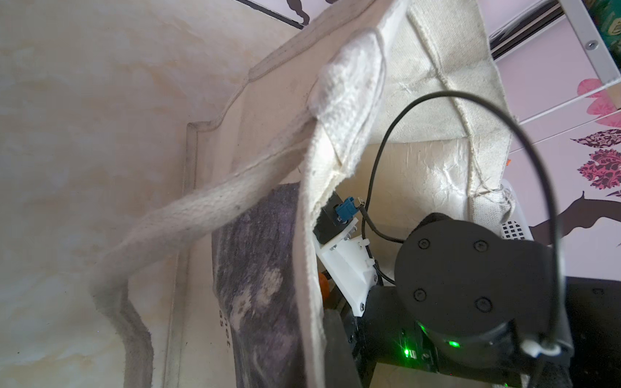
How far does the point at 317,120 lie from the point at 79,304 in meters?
0.288

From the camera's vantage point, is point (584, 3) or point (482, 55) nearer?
point (482, 55)

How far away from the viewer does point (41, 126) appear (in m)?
0.251

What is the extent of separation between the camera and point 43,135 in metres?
0.251

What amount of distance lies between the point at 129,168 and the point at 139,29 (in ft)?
0.620

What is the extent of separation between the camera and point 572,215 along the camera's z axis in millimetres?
602

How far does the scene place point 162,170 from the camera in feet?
0.984

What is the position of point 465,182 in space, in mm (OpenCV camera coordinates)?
(146, -10, 227)

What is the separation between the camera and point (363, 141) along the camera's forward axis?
8.2 cm

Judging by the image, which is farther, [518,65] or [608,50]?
[518,65]

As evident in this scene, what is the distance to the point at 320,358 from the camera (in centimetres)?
6.7

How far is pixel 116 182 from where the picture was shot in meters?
0.272

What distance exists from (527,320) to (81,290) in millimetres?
333

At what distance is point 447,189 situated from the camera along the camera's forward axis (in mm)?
237

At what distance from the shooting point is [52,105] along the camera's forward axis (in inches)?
10.27

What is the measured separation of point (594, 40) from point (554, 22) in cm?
60.7

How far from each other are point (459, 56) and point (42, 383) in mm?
388

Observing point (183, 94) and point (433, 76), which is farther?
point (183, 94)

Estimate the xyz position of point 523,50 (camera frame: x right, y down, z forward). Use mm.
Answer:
(607, -382, 674)

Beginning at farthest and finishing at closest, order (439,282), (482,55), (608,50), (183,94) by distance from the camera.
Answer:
(183,94) > (608,50) > (482,55) > (439,282)

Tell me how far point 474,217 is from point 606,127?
0.656 m

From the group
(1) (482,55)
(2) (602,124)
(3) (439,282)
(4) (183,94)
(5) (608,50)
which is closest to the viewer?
(3) (439,282)

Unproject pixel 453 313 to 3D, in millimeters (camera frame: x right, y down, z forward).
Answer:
(67, 52, 114)
